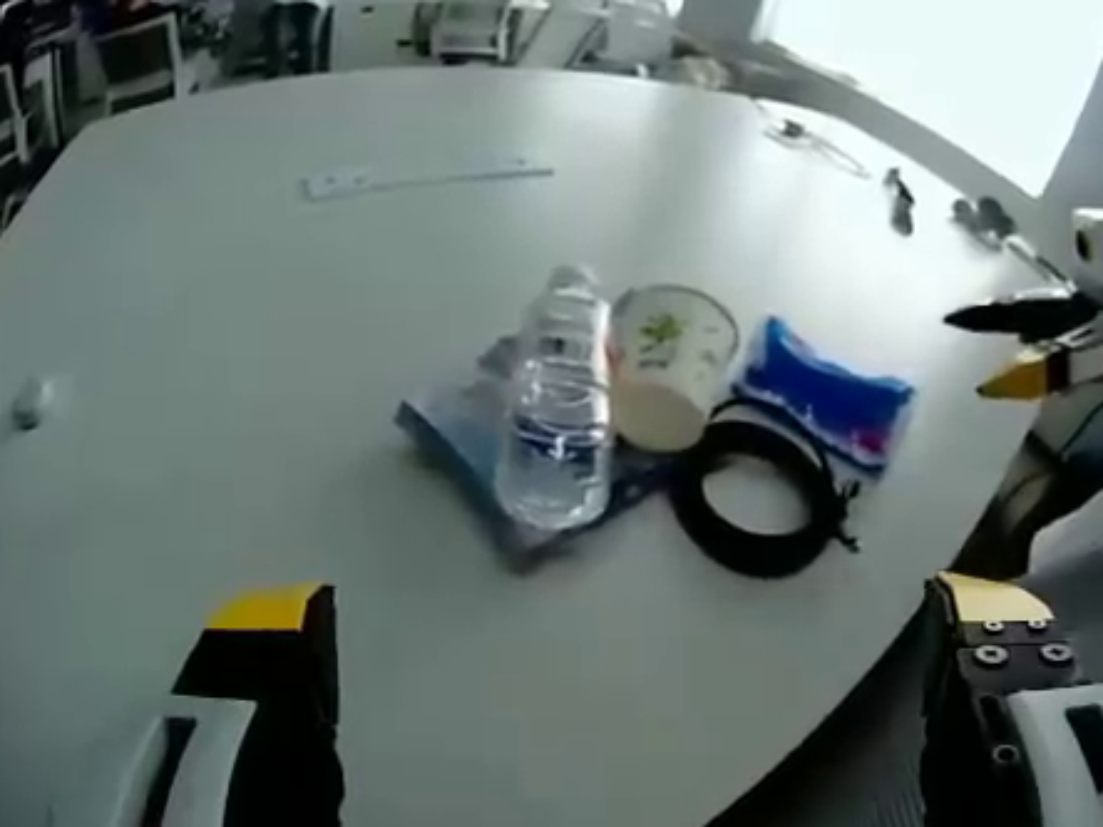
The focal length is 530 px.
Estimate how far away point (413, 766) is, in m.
0.156
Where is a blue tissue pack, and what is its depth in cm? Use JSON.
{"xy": [853, 411], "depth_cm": 36.2}
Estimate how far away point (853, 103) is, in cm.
211.6
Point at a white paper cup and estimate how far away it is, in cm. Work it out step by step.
Position in the image: (676, 338)
Opposite edges: (675, 286), (675, 450)
Size in the image = 450 - 286 = 164 px
Actual size ≈ 9.6 cm
Depth = focal length × actual size / size in the image = 530 × 9.6 / 164 = 31.0 cm
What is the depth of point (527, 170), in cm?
59.3
